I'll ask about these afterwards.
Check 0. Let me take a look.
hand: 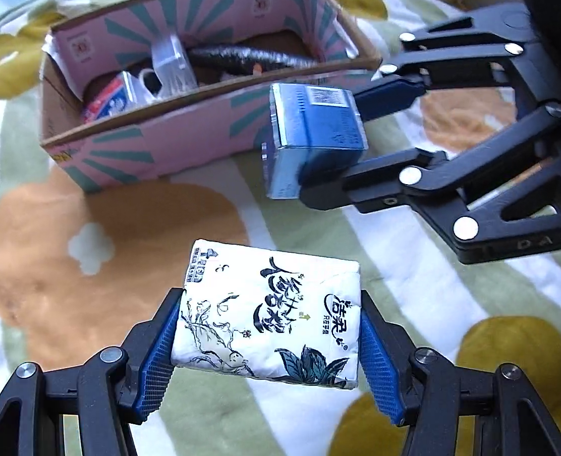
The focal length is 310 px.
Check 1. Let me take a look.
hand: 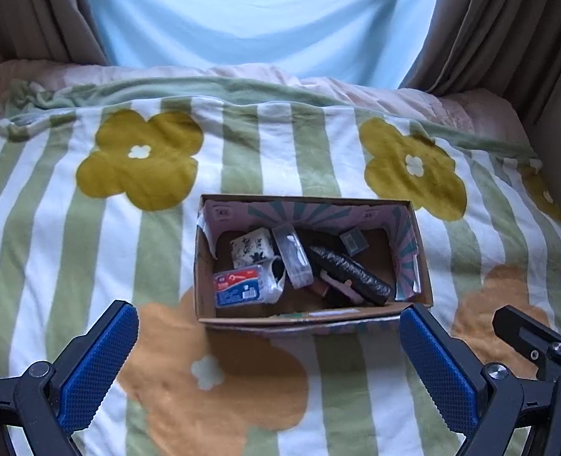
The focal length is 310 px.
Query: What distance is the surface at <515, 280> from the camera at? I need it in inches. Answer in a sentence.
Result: From where the picture was taken, the surface at <515, 280> is about 20.8 inches away.
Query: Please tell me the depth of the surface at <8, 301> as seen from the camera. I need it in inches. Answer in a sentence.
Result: The surface at <8, 301> has a depth from the camera of 15.3 inches.
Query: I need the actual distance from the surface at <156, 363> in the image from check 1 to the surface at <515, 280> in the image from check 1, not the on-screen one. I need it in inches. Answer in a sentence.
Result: The estimated distance from the surface at <515, 280> in the image from check 1 to the surface at <156, 363> in the image from check 1 is 28.2 inches.
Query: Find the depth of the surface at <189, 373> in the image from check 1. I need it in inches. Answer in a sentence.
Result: The depth at the surface at <189, 373> in the image from check 1 is 15.8 inches.
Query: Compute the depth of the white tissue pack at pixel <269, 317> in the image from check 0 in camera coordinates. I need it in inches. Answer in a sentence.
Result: The camera sees the white tissue pack at pixel <269, 317> in the image from check 0 at a depth of 4.0 inches.
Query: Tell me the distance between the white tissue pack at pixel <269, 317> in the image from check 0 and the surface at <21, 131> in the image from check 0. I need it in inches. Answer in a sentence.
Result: The vector from the white tissue pack at pixel <269, 317> in the image from check 0 to the surface at <21, 131> in the image from check 0 has a length of 14.5 inches.
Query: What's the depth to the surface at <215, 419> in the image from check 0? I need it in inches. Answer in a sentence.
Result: The depth at the surface at <215, 419> in the image from check 0 is 7.4 inches.
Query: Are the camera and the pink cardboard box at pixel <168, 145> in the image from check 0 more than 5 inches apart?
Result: Yes
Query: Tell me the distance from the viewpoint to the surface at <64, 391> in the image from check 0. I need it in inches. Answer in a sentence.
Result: Measured from the camera, the surface at <64, 391> in the image from check 0 is 2.4 inches away.
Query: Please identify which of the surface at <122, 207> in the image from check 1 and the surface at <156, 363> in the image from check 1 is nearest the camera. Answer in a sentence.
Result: Depth-wise, of the surface at <122, 207> in the image from check 1 and the surface at <156, 363> in the image from check 1, the nearer is the surface at <156, 363> in the image from check 1.
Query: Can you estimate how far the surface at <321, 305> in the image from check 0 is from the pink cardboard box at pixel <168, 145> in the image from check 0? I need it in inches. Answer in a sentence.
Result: Going straight from the pink cardboard box at pixel <168, 145> in the image from check 0 to the surface at <321, 305> in the image from check 0 covers 7.7 inches.
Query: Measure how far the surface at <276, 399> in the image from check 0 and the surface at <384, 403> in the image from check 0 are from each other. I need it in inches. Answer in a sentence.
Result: The Euclidean distance from the surface at <276, 399> in the image from check 0 to the surface at <384, 403> in the image from check 0 measures 5.8 inches.
